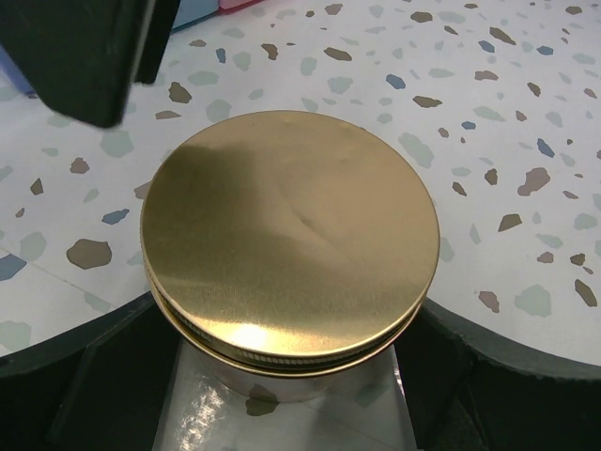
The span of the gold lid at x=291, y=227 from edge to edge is 7.8 centimeters.
